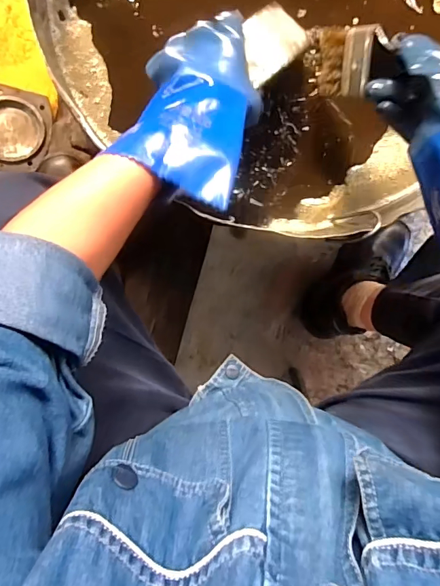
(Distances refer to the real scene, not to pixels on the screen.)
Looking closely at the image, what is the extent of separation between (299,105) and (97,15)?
0.889 ft

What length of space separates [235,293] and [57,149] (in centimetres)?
44.7

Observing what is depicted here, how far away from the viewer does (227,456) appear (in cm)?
31.5

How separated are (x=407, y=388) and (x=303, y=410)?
0.567 feet

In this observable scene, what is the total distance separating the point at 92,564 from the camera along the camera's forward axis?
0.209 metres

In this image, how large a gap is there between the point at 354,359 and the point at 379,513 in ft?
2.373

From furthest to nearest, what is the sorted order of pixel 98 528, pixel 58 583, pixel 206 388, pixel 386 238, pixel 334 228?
pixel 386 238, pixel 334 228, pixel 206 388, pixel 98 528, pixel 58 583

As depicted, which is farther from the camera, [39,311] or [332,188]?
[332,188]

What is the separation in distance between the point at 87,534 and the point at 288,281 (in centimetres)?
72.0

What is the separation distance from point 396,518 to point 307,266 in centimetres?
66.7

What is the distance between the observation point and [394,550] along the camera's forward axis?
0.244m

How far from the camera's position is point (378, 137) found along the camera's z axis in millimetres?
551

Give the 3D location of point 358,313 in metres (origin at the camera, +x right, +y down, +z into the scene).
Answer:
(0.224, 0.018, 0.754)

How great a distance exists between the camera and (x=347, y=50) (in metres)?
0.436

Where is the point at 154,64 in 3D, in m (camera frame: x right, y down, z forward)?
(-0.068, -0.238, 0.409)

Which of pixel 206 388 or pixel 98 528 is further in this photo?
pixel 206 388

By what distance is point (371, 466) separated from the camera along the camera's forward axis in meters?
0.260

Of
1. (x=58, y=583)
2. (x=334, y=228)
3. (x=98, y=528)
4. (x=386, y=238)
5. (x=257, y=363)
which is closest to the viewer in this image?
(x=58, y=583)

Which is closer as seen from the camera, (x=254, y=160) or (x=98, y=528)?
(x=98, y=528)

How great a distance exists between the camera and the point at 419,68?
0.367 m

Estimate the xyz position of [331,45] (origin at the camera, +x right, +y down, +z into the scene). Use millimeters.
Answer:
(120, -275, 446)

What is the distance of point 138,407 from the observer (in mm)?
433

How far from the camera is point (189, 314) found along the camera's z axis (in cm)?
87.9
